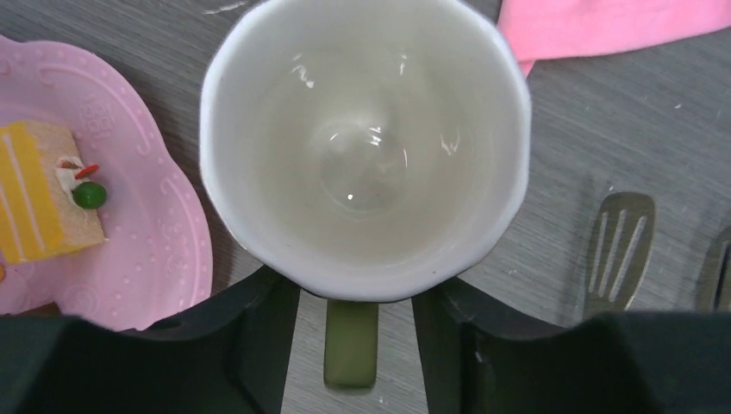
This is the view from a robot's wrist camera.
Depth reading at pixel (627,107)?

Approx. 20.5 cm.

Estimate depth: pixel (488,34).

Approx. 8.8 cm.

distance camera pixel (97,353)

Approx. 3.9 cm.

From this vantage point, how far off is pixel (147,200)?

Approx. 19.9 cm.

